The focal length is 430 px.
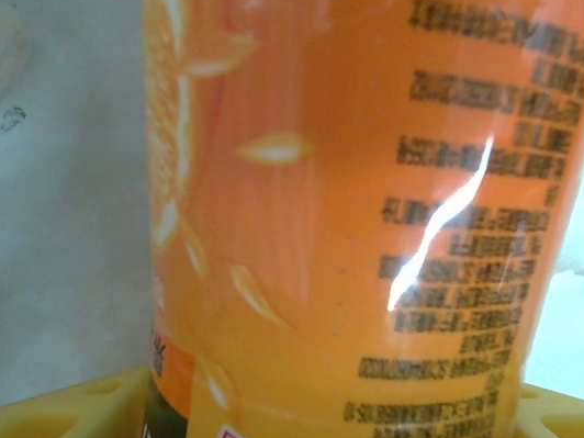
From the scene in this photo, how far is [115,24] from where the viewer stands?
0.087 meters

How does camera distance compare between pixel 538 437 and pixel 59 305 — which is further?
pixel 59 305

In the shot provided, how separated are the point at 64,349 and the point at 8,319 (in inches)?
0.52

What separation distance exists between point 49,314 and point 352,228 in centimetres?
8.0

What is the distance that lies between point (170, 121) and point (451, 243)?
34mm

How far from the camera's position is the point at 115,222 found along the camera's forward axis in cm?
9.4

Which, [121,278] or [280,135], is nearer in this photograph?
[280,135]

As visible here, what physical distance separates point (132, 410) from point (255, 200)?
56 millimetres

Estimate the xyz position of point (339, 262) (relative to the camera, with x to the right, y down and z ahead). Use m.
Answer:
(0.005, 0.005, 0.047)

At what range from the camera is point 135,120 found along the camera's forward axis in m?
0.091

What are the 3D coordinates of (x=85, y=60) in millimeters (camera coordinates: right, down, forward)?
(-41, -31, 88)

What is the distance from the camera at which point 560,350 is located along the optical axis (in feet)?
0.385

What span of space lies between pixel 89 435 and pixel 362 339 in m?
0.046

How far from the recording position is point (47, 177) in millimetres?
91

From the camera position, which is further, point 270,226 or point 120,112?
point 120,112

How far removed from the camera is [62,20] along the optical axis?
0.086m

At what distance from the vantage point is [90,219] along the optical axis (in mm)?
93

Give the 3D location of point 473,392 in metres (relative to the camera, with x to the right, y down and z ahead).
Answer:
(0.024, 0.023, 0.054)

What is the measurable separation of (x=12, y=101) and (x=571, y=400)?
0.392 feet

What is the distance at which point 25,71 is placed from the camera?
0.284 feet

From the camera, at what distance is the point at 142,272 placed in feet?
0.318
